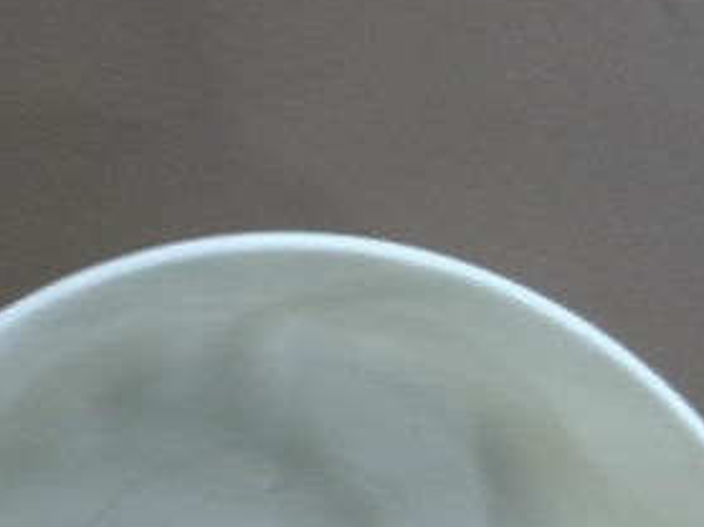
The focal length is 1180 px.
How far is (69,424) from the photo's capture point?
162mm

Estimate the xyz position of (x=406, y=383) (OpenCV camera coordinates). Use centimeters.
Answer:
(0.7, 1.7, 17.0)

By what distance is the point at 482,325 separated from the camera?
0.541ft

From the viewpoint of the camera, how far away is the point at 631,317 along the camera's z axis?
0.184m

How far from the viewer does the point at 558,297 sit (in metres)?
0.182

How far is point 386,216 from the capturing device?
0.178 m

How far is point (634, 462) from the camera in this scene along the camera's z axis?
0.537 feet

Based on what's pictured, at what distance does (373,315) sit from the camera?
0.166 metres

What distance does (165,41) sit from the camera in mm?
172

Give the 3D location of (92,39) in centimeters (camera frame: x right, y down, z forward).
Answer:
(-3.8, -3.3, 17.0)

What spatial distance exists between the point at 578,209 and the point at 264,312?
0.051 metres

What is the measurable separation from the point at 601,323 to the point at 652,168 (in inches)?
0.96

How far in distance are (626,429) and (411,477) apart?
31mm

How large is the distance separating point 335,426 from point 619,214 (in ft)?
0.176

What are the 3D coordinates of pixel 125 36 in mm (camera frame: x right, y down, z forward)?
(-33, -34, 171)

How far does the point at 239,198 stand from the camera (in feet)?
0.571

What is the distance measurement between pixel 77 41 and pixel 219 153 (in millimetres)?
27
